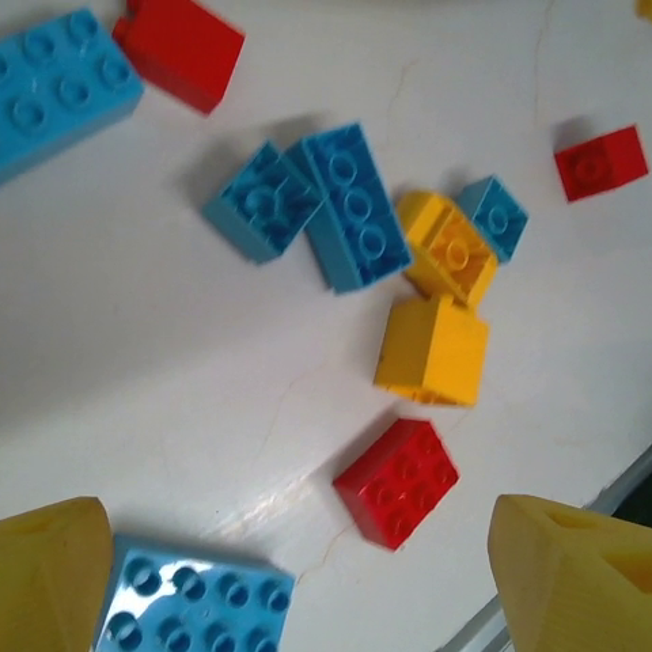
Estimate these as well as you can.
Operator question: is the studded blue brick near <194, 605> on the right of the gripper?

no

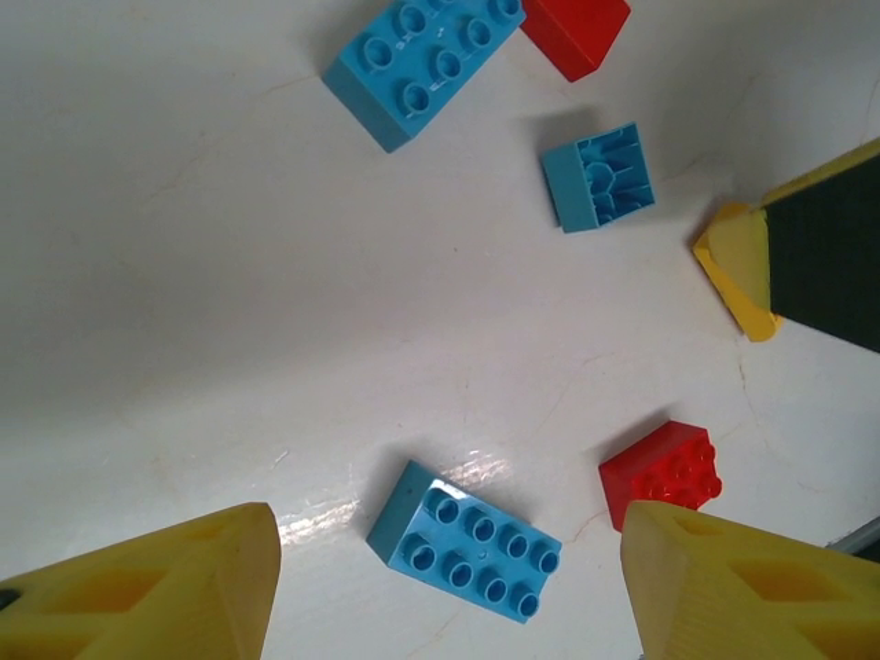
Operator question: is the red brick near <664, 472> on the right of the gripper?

yes

